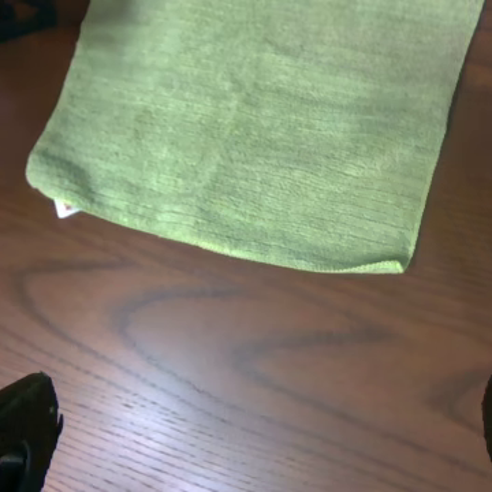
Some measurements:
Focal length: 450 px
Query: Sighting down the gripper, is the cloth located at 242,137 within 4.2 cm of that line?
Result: Yep
